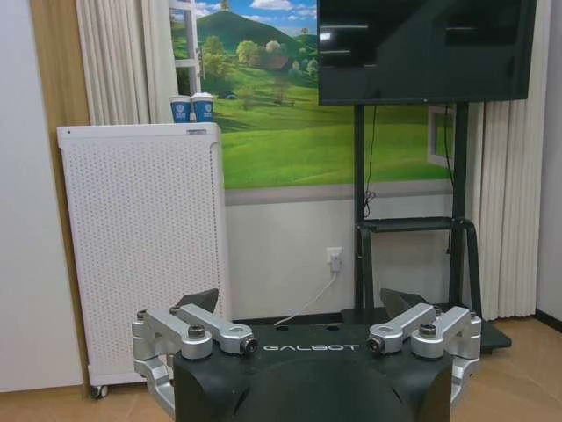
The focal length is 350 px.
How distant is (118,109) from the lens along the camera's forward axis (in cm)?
153.4

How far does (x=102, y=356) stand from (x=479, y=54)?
6.714 ft

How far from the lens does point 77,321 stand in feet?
4.33

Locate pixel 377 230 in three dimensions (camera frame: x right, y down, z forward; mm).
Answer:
(435, 66, 1587)

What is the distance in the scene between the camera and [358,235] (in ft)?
5.72

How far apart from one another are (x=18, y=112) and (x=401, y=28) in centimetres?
152.1

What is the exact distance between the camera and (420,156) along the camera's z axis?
1844 mm

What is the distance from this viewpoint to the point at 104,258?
1294 mm

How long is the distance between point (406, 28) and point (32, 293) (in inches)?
72.67

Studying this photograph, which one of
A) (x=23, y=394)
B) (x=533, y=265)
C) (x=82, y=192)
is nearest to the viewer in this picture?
(x=82, y=192)

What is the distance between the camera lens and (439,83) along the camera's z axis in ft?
5.04

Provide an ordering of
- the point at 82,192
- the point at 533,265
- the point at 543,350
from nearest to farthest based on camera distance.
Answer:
1. the point at 82,192
2. the point at 543,350
3. the point at 533,265

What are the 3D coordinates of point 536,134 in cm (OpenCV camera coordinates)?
(128.8, -41.7, 173.3)

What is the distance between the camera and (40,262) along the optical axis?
1260 mm

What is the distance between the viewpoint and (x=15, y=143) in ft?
3.88

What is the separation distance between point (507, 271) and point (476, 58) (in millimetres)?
1097

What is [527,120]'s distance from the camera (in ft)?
5.64

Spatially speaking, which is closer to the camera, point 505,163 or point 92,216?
point 92,216

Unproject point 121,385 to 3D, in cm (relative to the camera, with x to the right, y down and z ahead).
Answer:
(-67.9, 71.4, 145.4)

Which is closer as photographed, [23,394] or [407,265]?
[23,394]

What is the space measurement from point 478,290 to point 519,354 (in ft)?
1.10

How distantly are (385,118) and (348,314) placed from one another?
1.05m
